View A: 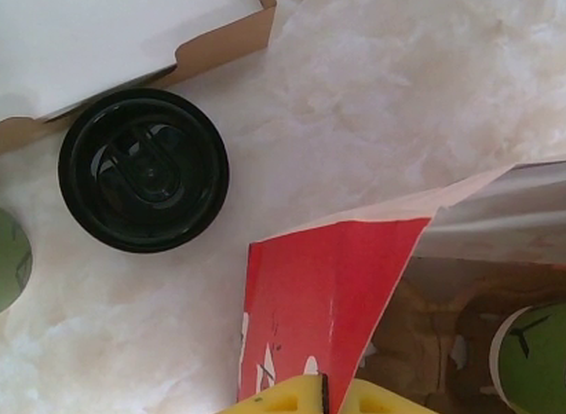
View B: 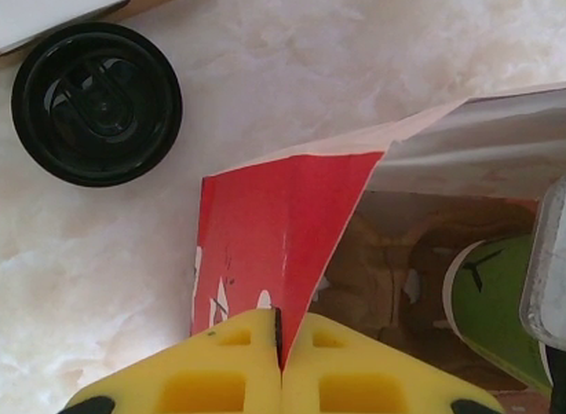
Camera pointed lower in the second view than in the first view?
yes
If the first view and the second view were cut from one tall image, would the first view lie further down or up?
up
